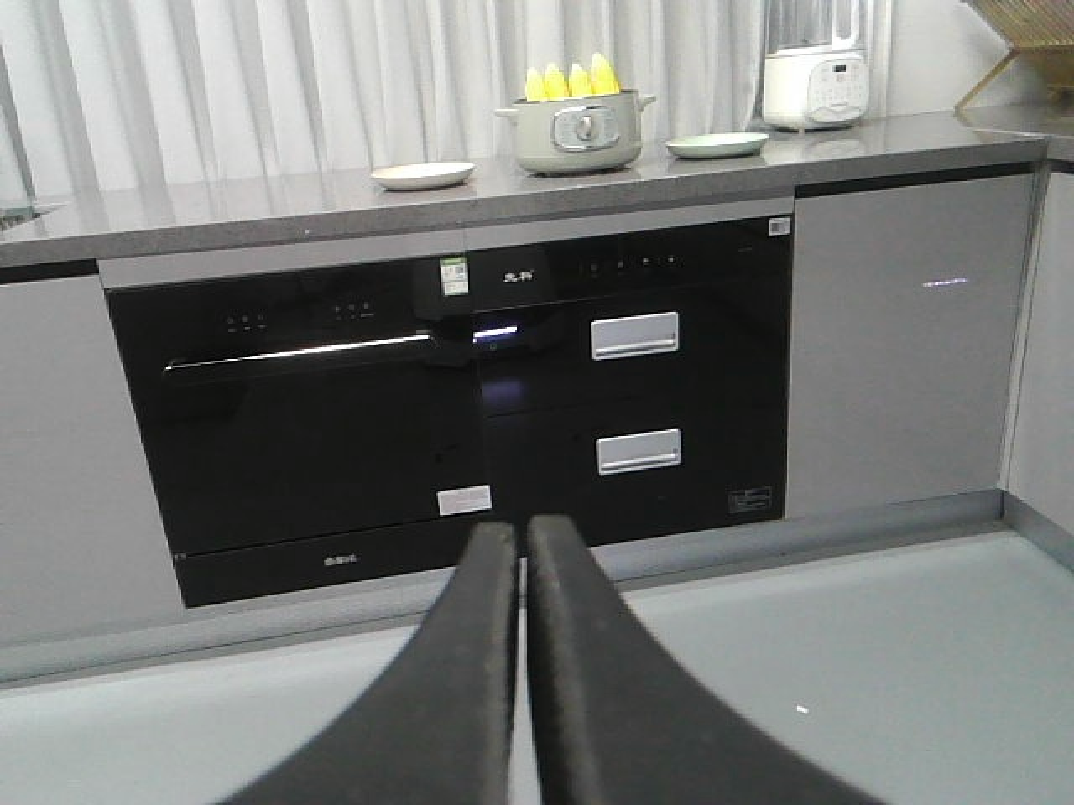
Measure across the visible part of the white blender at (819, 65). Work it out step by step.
Real size ≈ 21.2 cm
Edges: (766, 65), (866, 65)
Apparent size = 866 - 766 = 100 px
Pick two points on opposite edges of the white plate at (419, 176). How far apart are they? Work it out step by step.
Real size ≈ 17.3 cm
Edges: (373, 178), (469, 174)
Apparent size = sqrt((469 - 373)^2 + (178 - 174)^2) = 96 px
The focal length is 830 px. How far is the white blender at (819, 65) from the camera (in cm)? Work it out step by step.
Depth = focal length * real size / apparent size = 830 * 21.2 / 100 = 176.0 cm
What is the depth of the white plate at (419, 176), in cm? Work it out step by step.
Depth = focal length * real size / apparent size = 830 * 17.3 / 96 = 149.6 cm
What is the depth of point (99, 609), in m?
1.549
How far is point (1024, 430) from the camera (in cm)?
167.4
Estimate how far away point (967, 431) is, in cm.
169.7
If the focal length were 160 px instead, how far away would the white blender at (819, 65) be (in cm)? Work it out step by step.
Depth = focal length * real size / apparent size = 160 * 21.2 / 100 = 33.9 cm
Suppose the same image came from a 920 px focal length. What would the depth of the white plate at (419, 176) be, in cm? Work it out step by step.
Depth = focal length * real size / apparent size = 920 * 17.3 / 96 = 165.8 cm
